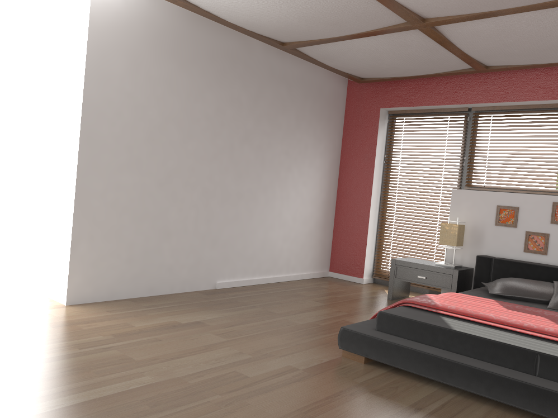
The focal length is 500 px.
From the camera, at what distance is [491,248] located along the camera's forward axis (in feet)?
16.0

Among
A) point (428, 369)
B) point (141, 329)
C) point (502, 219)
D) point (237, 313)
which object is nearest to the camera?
point (428, 369)

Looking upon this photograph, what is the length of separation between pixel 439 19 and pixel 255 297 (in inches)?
110

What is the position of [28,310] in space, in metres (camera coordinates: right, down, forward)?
(-1.76, 0.71, 3.48)

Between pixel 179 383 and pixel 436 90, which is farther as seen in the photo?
pixel 436 90

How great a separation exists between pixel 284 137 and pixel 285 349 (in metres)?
2.79

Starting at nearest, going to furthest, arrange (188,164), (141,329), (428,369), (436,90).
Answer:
(428,369), (141,329), (188,164), (436,90)

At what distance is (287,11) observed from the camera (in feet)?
11.9

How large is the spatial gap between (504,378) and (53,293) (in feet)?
10.4

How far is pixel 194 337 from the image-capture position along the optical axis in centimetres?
322

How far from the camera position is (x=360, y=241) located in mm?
5985

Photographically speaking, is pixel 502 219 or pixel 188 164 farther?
pixel 502 219

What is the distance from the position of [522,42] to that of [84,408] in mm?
3865

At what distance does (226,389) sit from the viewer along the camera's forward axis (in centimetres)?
244

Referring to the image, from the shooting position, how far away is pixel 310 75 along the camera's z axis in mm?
5622

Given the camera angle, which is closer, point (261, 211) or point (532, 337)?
point (532, 337)

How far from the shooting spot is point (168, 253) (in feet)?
14.3

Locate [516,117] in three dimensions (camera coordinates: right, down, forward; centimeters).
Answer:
(244, -94, 511)

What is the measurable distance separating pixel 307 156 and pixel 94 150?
2624 millimetres

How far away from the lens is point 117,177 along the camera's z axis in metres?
3.92

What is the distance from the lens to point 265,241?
531cm

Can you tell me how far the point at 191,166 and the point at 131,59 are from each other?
1.04m

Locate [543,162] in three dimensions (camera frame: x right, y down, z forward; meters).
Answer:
(2.59, -0.46, 4.86)
